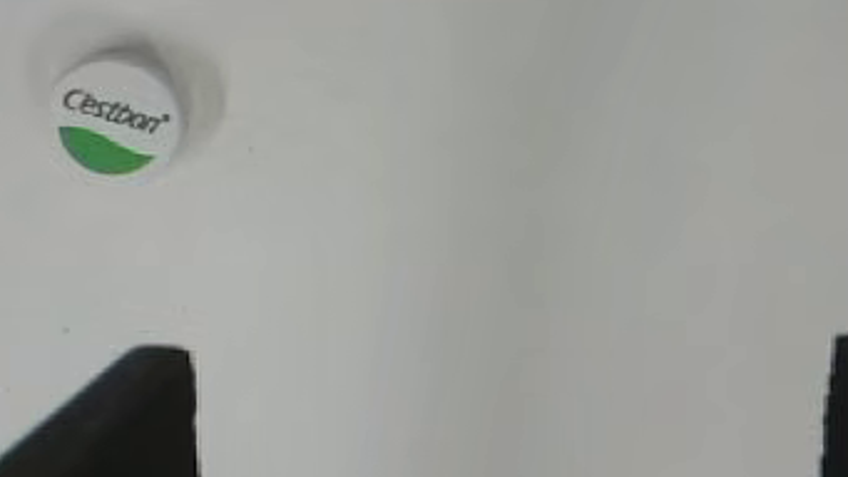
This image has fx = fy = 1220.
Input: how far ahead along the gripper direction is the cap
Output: The gripper's remaining advance to be level with the cap is 17.2 centimeters.
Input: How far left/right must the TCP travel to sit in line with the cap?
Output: The lateral move that lines the hand up with the cap is 9.2 centimeters to the left.
